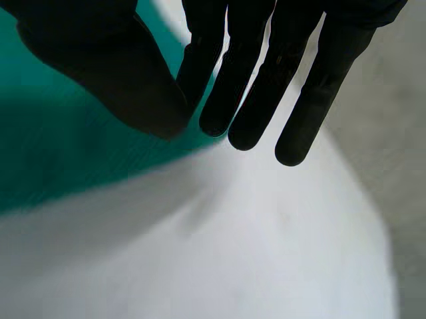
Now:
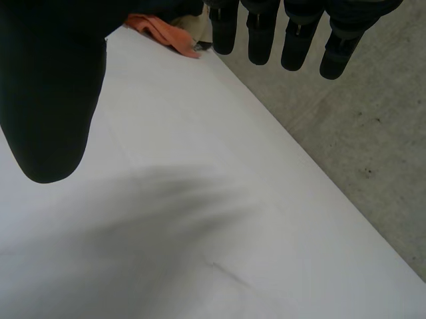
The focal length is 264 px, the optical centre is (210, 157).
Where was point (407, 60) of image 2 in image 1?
out of view
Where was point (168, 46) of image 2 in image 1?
out of view
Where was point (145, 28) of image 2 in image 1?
out of view
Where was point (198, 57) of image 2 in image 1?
out of view
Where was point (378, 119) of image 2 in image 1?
out of view
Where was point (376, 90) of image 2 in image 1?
out of view
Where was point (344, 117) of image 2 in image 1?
out of view
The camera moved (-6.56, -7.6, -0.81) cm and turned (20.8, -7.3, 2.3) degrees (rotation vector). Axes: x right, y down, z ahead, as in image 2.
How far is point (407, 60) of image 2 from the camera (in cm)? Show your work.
In image 1: out of view, so can't triangulate
Depth ≈ 54.7 cm
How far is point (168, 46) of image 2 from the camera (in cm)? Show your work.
In image 1: out of view, so can't triangulate
Depth ≈ 56.5 cm
